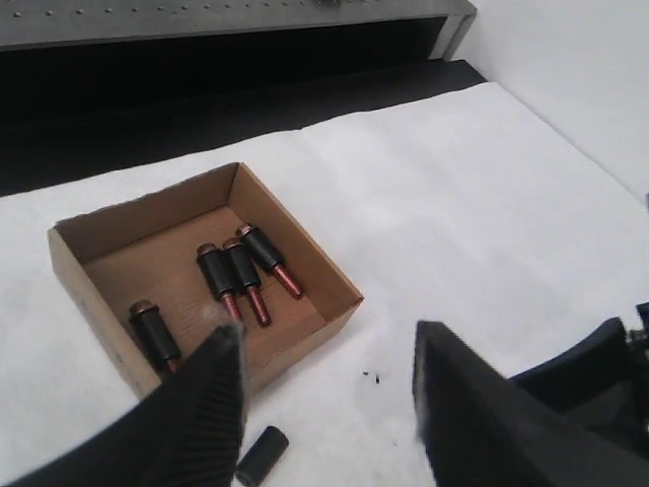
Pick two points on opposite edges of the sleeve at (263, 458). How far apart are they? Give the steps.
Real span ≈ 1.7 cm
Opposite edges: (250, 448), (273, 467)
Apparent span = √((273 - 250)² + (467 - 448)²) = 30 px
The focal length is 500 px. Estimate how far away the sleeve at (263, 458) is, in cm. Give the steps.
Depth = focal length × real span / apparent span = 500 × 1.7 / 30 = 28.3 cm
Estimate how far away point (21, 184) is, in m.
0.381
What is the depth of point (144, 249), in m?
0.374
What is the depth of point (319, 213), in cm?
45.4
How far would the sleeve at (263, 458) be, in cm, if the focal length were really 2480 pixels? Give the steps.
Depth = focal length × real span / apparent span = 2480 × 1.7 / 30 = 140.5 cm
